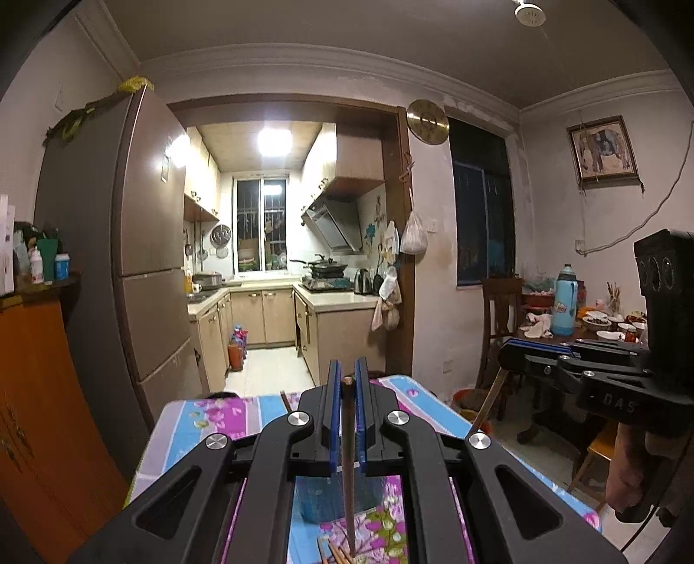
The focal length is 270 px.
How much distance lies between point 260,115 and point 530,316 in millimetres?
2108

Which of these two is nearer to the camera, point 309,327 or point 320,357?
point 320,357

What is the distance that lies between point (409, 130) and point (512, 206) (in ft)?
4.03

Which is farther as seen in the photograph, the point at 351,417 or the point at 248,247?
the point at 248,247

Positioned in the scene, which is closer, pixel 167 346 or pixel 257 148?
pixel 167 346

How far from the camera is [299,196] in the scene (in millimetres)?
3494

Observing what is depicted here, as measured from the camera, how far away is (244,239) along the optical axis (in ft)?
11.27

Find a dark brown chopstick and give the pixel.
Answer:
(348, 469)

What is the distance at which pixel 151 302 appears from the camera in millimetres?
793

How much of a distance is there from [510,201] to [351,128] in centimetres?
153.0

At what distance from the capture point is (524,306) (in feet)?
5.92

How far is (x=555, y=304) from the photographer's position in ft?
3.43

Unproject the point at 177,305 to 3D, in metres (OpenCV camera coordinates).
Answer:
(-0.764, 0.044, 1.040)

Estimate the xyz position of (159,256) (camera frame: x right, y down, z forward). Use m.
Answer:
(-0.741, -0.155, 0.871)

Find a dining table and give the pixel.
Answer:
(511, 334)

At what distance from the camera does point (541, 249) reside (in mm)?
1912

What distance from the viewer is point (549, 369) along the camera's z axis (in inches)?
4.74

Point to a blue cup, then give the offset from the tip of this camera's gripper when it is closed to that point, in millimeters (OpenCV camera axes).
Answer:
(323, 499), offset (-31, 255, 167)

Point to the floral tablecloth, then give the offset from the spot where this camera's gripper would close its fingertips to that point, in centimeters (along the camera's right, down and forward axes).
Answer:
[208,417], offset (-36.0, 28.5, 45.4)

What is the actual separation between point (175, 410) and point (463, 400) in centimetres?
174.4

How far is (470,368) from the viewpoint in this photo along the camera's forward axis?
1.93 metres
